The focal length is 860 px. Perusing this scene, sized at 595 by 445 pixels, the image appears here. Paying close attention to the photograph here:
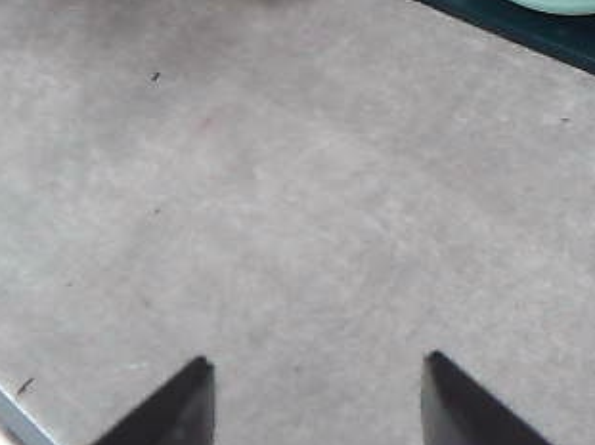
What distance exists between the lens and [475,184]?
1.142ft

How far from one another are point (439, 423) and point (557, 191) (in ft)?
0.813

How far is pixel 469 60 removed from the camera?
37.7 centimetres

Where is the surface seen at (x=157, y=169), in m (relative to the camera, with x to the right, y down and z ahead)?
(-0.065, -0.025, 0.399)

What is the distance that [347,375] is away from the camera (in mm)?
328

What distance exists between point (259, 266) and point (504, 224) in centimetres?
10.1

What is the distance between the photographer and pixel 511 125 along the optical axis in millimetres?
356

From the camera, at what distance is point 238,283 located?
0.359 metres

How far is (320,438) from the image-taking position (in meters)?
0.321

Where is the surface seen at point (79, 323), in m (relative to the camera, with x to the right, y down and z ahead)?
(-0.093, 0.043, 0.374)

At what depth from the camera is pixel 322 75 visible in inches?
15.60

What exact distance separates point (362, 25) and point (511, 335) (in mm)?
167

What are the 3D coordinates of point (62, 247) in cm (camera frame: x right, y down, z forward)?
(-10.7, 1.1, 39.5)

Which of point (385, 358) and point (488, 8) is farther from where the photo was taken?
point (488, 8)

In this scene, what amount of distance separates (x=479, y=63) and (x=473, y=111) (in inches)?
1.00

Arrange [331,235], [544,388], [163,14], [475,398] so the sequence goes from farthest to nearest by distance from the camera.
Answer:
1. [163,14]
2. [331,235]
3. [544,388]
4. [475,398]

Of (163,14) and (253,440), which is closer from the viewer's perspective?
(253,440)

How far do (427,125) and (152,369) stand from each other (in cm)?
15.4

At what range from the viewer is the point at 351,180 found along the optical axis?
36.6 cm

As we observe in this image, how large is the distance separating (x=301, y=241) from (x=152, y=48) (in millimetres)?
144

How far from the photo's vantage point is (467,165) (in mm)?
353

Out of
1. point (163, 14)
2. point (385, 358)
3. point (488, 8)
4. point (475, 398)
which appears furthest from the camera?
point (163, 14)

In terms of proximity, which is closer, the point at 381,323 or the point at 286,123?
the point at 381,323
